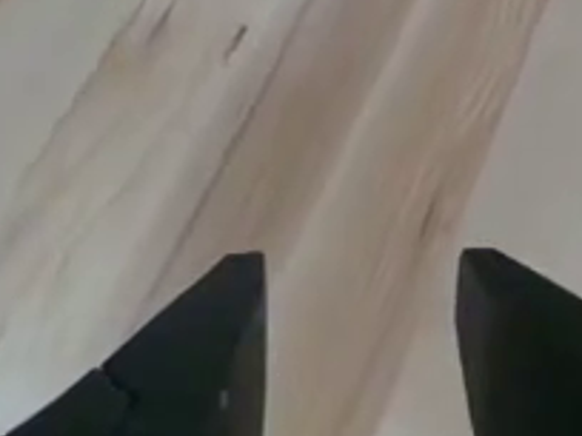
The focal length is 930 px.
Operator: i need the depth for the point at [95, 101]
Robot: roughly 31 centimetres
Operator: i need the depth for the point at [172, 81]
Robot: roughly 32 centimetres
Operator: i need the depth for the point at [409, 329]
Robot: roughly 29 centimetres
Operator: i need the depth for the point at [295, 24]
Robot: roughly 33 centimetres
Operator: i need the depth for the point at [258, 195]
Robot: roughly 30 centimetres
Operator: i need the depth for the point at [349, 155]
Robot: roughly 31 centimetres
